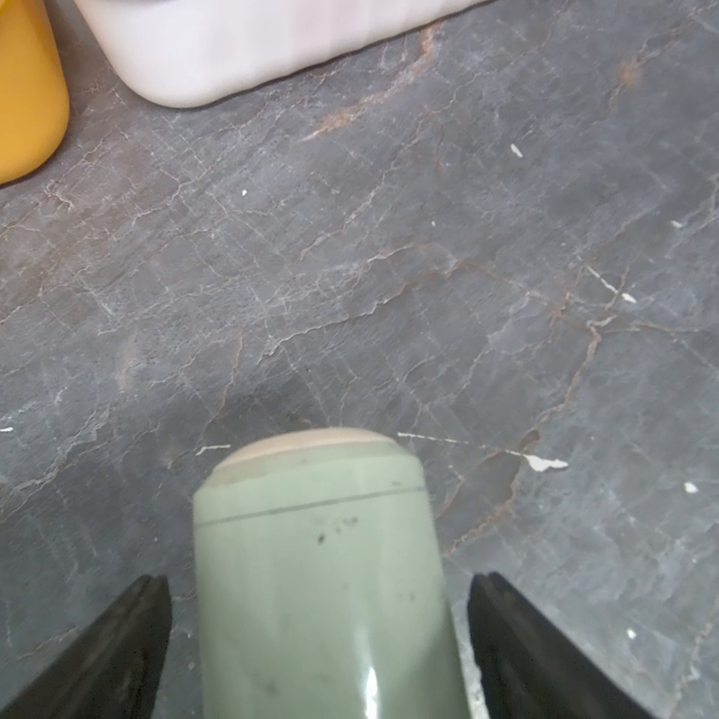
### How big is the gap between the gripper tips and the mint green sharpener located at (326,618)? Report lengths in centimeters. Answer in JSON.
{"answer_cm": 2.9}

